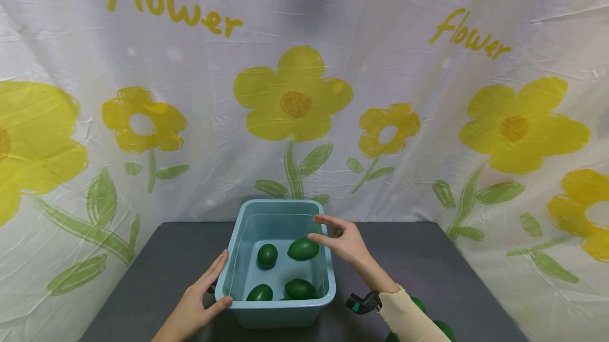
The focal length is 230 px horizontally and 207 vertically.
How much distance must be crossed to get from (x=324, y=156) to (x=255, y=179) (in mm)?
217

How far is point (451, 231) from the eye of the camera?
2.610 ft

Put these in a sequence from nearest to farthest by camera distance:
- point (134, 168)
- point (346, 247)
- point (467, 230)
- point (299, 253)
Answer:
1. point (346, 247)
2. point (299, 253)
3. point (134, 168)
4. point (467, 230)

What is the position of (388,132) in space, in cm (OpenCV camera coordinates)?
(21.5, -11.6, 62.3)

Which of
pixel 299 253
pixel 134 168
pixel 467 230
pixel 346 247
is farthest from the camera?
pixel 467 230

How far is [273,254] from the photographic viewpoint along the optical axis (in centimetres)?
66.4

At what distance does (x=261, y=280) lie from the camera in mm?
619

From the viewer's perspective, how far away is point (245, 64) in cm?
47.7

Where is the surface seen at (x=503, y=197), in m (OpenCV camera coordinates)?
(0.522, 0.076, 0.615)

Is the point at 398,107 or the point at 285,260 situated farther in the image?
the point at 285,260

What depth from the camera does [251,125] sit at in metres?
0.569

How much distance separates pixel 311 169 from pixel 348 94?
0.265m

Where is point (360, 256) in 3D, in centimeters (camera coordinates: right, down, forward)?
(9.7, 18.0, 44.0)

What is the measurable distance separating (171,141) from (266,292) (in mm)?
479

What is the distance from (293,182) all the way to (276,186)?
55 millimetres

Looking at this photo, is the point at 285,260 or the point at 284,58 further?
the point at 285,260

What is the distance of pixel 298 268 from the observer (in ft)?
2.127

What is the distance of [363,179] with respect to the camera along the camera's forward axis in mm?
731

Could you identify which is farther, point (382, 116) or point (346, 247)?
point (382, 116)

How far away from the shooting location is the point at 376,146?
654 millimetres

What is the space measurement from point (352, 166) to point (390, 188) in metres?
0.192

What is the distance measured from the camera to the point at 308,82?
0.510 m

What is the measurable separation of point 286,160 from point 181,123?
280mm
